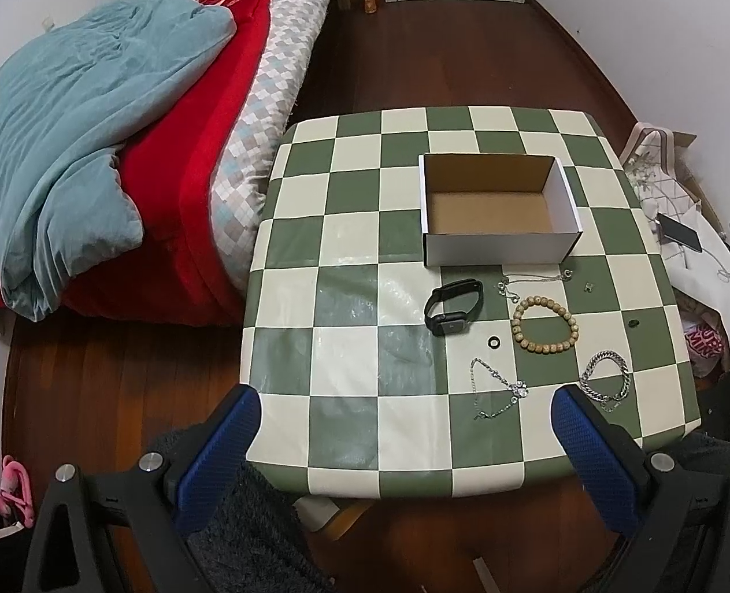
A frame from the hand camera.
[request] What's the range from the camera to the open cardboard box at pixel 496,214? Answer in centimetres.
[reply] About 43.2 centimetres
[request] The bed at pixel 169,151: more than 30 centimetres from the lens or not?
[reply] Yes
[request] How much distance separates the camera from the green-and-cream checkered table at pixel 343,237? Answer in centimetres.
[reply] About 45.3 centimetres
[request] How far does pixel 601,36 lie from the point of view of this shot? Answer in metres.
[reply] About 0.969 metres
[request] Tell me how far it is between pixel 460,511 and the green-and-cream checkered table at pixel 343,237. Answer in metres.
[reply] About 0.628 metres
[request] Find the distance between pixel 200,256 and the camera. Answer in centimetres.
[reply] About 52.7 centimetres
